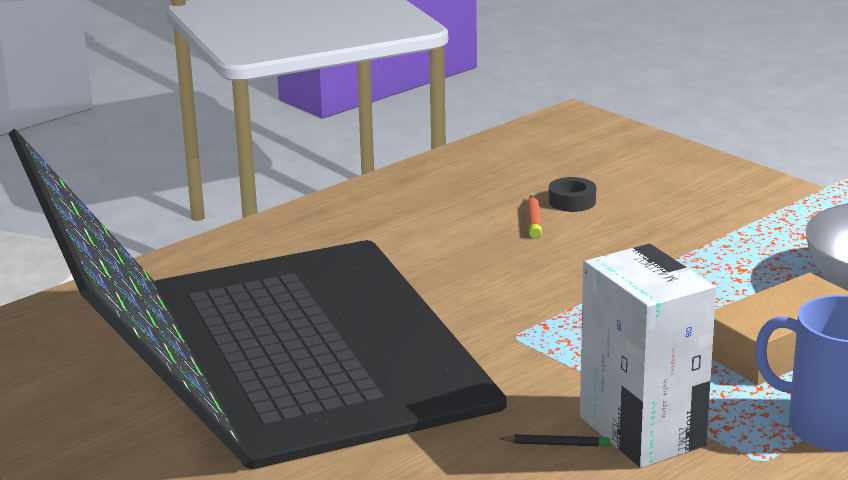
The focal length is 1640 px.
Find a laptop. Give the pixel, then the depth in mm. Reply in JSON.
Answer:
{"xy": [276, 338], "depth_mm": 1551}

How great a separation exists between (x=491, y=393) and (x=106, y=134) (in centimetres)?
252.1

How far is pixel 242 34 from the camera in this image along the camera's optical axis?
3013 mm

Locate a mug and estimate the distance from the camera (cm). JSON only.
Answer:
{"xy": [814, 371], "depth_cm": 136.3}

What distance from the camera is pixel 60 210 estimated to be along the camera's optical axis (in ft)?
4.654

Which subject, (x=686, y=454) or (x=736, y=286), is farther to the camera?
(x=736, y=286)

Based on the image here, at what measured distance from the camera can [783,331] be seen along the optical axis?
1480 millimetres

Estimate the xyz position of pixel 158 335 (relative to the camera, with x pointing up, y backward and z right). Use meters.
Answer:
(-0.082, -1.402, -0.227)

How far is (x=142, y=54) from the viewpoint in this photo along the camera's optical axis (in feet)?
14.161

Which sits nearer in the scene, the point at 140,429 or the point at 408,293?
the point at 140,429

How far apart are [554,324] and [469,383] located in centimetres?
15.4

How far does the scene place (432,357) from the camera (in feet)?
4.969

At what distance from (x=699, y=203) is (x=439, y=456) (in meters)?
0.581

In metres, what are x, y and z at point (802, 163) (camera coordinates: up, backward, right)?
(0.167, -3.574, 0.826)

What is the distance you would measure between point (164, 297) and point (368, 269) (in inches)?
8.22

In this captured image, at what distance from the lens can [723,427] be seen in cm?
141.8

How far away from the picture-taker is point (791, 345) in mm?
1486

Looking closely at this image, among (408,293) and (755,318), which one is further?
(408,293)

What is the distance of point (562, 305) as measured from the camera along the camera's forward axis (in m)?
1.625
